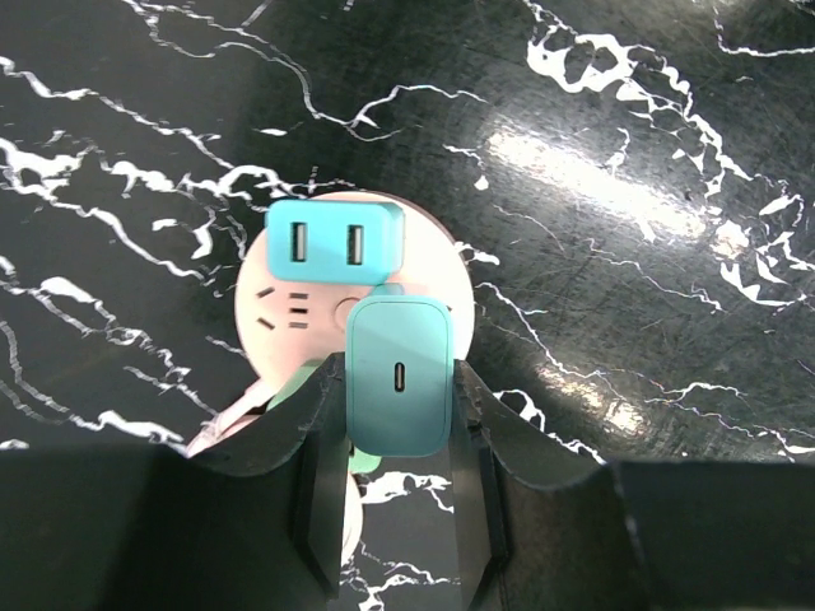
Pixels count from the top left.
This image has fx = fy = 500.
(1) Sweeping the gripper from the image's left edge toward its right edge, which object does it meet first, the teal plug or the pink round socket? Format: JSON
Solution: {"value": "the pink round socket"}
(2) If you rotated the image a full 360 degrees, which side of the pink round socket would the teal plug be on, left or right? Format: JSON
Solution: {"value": "right"}
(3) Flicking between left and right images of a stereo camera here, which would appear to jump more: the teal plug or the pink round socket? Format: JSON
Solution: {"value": "the teal plug"}
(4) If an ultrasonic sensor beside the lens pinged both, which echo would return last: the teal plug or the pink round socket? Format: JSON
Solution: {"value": "the pink round socket"}
